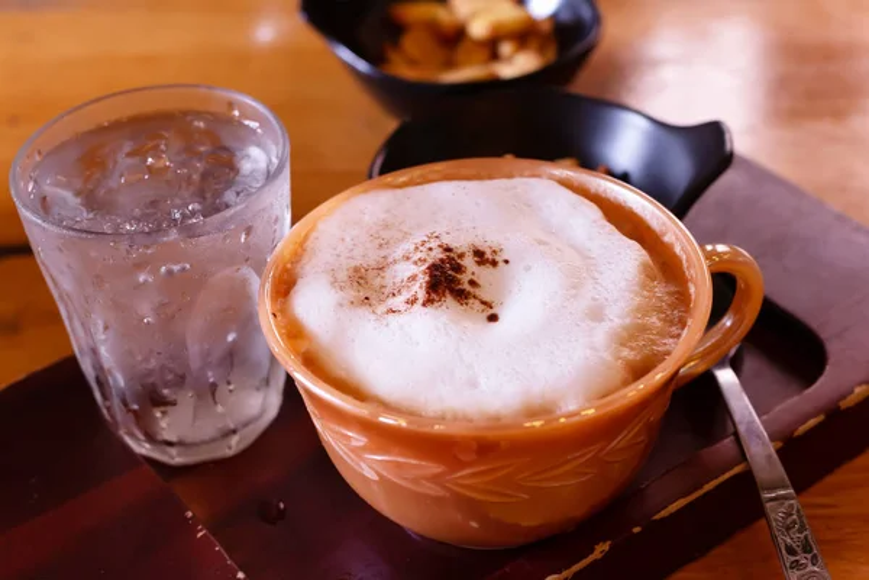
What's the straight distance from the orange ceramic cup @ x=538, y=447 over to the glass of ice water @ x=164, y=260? Close to 10.4 cm.
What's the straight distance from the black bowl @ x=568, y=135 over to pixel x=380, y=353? Close to 16.3 cm.
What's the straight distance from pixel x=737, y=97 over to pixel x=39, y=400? Close to 30.2 cm.
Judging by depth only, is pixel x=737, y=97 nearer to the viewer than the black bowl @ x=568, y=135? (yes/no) No.
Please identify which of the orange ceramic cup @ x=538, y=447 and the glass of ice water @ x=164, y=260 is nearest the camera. Closer: the orange ceramic cup
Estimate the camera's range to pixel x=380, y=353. About 28.3 cm from the camera.
